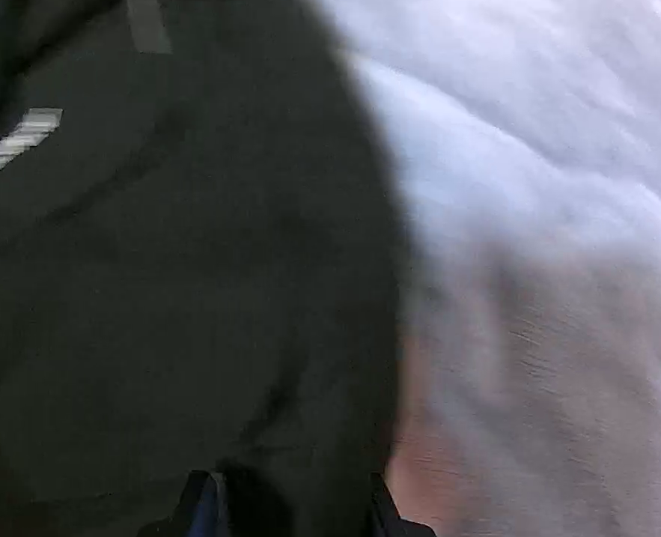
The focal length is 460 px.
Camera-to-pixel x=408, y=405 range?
Pixel x=408, y=405 sits 147 mm from the camera.
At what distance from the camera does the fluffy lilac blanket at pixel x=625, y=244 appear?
The camera sees the fluffy lilac blanket at pixel x=625, y=244 at a depth of 146 mm.
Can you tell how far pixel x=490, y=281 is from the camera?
In camera coordinates, pixel x=490, y=281 has a depth of 152 mm.
